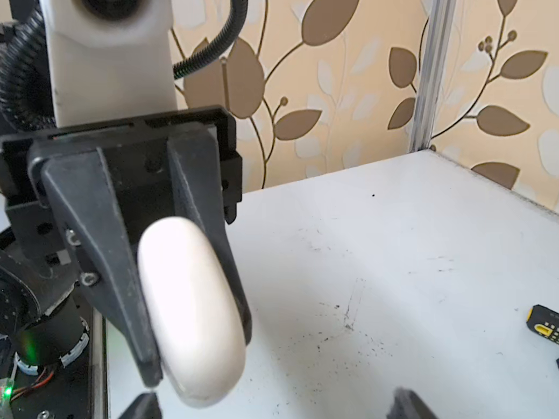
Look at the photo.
<question>Which would the camera see as farther away: point (164, 30) or point (295, 405)? Tell me briefly.</question>
<answer>Point (295, 405), by depth.</answer>
<question>Which would the camera see as farther away: point (292, 16) or point (184, 155)? Tell me briefly.</question>
<answer>Point (292, 16), by depth.</answer>
<question>Which would the camera see as farther away: point (283, 341) or point (281, 52)? Tell me briefly.</question>
<answer>Point (281, 52), by depth.</answer>
<question>Point (200, 275) — depth? Roughly is fine. Tell me briefly.</question>
<answer>It's roughly 106 millimeters from the lens.</answer>
<question>Please give distance of point (164, 30) from point (200, 275). Roughly is fine. Tell me briefly.</question>
<answer>Around 76 millimeters.</answer>
<question>distance point (292, 16) and point (184, 155)
Roughly is fine. Tell me briefly.</question>
<answer>Approximately 590 millimeters.</answer>
